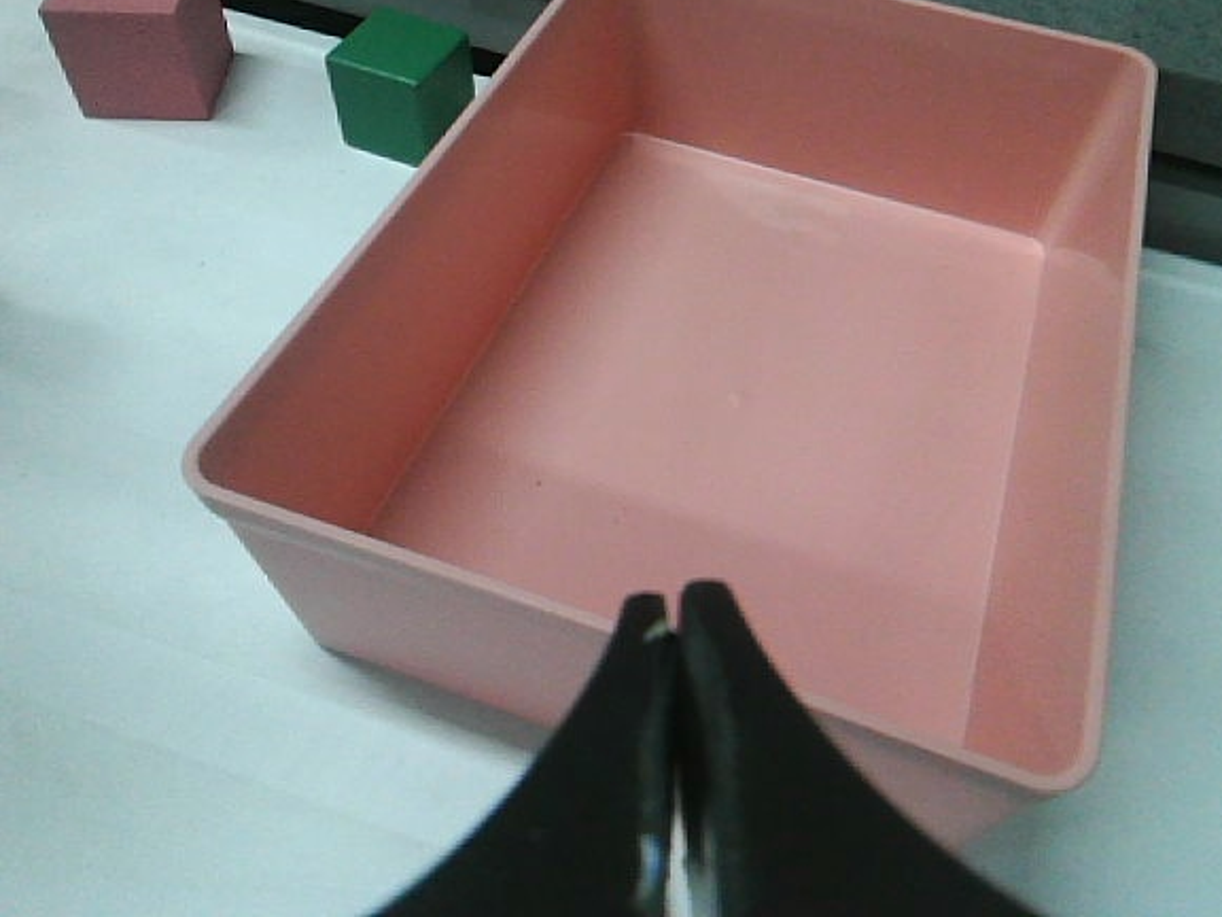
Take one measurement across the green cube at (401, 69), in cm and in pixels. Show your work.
Physical size ≈ 6.6 cm
Opposite edges: (377, 151), (417, 17)
Size in the image = √((417 − 377)² + (151 − 17)²) = 140 px
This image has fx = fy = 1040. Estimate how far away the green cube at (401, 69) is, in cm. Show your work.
Depth = focal length × physical size / size in the image = 1040 × 6.6 / 140 = 49.0 cm
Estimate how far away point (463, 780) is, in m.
0.327
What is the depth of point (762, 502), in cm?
39.8
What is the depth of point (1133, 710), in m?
0.360
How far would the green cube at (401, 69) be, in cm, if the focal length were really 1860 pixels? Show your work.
Depth = focal length × physical size / size in the image = 1860 × 6.6 / 140 = 87.7 cm
